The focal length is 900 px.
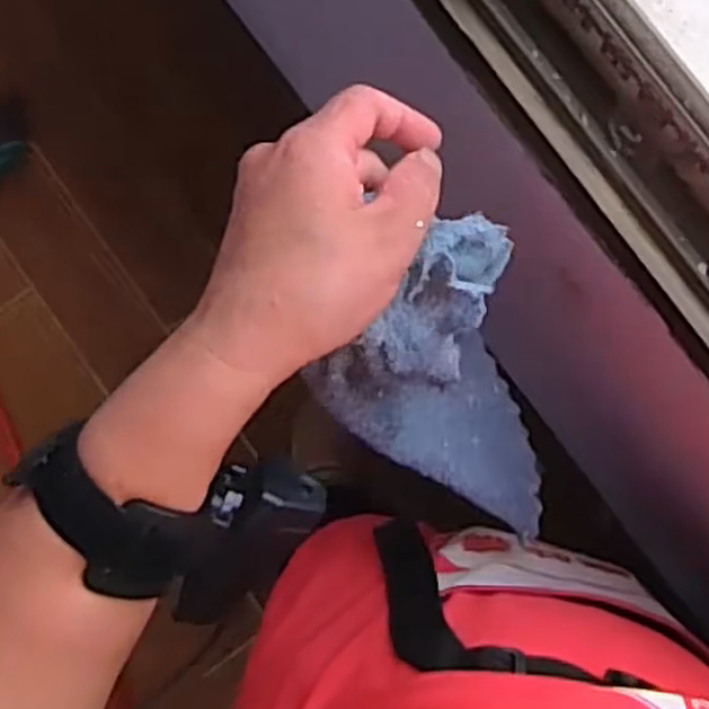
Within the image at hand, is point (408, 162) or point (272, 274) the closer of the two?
point (272, 274)

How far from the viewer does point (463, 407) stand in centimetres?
51.3

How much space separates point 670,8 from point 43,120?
1.170 metres

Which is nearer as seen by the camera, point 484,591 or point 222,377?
point 222,377

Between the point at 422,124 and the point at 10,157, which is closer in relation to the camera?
the point at 422,124

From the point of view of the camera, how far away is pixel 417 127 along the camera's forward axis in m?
0.357

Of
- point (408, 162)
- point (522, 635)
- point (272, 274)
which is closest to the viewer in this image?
point (272, 274)

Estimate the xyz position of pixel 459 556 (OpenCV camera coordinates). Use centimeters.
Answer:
(6.9, 12.8, 57.8)

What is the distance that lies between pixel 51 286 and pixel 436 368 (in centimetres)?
115.8

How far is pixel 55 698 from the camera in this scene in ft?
1.066

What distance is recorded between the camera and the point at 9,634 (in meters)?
0.315

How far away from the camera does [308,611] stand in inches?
22.41

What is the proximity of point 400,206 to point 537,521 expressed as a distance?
272mm

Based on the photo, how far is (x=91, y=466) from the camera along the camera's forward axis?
316 mm

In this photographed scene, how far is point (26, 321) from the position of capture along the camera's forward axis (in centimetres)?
138.6

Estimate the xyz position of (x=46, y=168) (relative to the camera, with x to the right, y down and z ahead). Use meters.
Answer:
(-0.457, -0.285, 1.417)

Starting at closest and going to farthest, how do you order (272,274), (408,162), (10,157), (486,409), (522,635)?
(272,274) < (408,162) < (522,635) < (486,409) < (10,157)

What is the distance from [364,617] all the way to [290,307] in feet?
0.898

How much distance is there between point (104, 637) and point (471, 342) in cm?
25.4

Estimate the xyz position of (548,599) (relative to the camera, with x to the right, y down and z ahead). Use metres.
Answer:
(0.114, 0.141, 0.521)

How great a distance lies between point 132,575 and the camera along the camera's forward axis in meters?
0.330

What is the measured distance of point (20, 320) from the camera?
4.546 ft

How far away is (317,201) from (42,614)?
0.164 meters
